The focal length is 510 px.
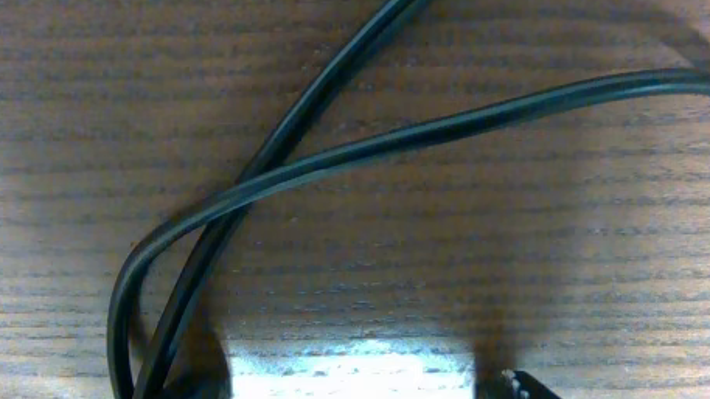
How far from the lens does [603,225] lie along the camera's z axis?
88 mm

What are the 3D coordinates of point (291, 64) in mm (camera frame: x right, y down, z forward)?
(-10, -21, 78)

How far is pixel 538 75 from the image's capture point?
0.263 ft

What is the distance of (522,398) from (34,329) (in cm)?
8.7

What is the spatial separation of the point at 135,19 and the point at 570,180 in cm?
7.4

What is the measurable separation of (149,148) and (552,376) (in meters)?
0.085

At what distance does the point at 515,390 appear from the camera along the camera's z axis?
3.33 inches

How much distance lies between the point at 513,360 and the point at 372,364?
2.7 centimetres

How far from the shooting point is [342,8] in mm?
76

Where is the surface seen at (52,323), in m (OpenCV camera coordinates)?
(-0.055, 0.022, 0.090)

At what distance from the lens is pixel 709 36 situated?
0.079 metres

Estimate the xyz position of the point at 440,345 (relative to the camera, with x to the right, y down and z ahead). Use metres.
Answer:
(0.016, 0.028, 0.094)

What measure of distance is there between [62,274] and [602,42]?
97 millimetres

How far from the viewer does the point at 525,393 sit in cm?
8.2

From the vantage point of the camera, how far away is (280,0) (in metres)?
0.076

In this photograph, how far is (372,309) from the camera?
0.091 meters

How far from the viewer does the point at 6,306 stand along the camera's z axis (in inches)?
3.48

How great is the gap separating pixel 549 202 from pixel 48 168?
83mm
